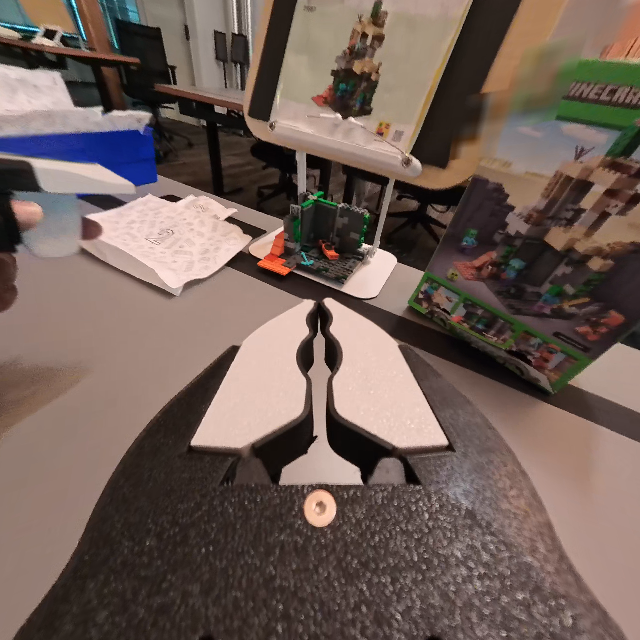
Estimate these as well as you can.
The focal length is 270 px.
Q: So how much further back is pixel (228, 313) than pixel (240, 423), then? Measure in centimeters. No need to be exact.
A: 26 cm
Q: Between pixel (139, 304) and pixel (519, 234), what's the distance? Measure in centimeters. No need to be exact.
A: 42 cm
Q: nearer the camera? pixel (417, 401) or pixel (139, 304)
A: pixel (417, 401)
